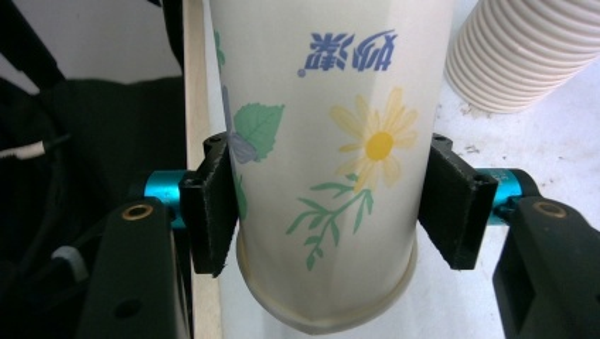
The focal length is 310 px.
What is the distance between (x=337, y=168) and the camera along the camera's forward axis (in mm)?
70

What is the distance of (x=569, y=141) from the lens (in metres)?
0.201

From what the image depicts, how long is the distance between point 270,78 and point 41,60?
492 mm

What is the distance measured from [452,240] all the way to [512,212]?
0.060 ft

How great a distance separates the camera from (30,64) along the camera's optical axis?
40.1cm

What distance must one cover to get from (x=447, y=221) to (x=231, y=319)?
0.117m

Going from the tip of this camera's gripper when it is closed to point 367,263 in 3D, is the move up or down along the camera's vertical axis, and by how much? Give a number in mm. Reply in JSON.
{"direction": "down", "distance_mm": 20}

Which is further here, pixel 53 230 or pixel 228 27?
pixel 53 230

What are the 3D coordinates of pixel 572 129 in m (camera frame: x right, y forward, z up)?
(0.183, 0.205, 0.027)

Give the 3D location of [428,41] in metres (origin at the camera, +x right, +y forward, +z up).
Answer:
(0.027, 0.064, 0.027)

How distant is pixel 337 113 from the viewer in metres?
0.064

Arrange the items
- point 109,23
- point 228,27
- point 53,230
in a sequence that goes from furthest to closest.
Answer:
point 109,23 > point 53,230 > point 228,27

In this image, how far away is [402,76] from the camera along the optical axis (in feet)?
0.210

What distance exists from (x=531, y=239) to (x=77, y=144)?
0.333 metres

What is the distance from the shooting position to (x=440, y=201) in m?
0.090

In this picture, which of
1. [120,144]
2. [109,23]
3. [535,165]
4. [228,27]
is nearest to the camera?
[228,27]

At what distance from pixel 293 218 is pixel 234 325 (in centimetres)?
10.4

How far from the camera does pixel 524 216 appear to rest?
0.222 ft

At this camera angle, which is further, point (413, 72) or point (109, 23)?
point (109, 23)

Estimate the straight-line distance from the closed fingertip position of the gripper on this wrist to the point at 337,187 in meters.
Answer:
0.040

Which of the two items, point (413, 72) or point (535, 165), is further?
point (535, 165)

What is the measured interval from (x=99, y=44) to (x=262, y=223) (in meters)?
1.218

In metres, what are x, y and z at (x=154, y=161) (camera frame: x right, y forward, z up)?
(-0.134, 0.284, 0.007)

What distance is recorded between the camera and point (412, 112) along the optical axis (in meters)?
0.070

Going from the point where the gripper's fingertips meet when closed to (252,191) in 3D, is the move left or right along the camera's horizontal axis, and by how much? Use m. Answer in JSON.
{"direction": "left", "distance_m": 0.021}

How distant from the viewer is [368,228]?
0.079 metres

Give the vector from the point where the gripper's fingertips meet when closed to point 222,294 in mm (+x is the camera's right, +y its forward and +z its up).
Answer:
(-48, 44, -58)
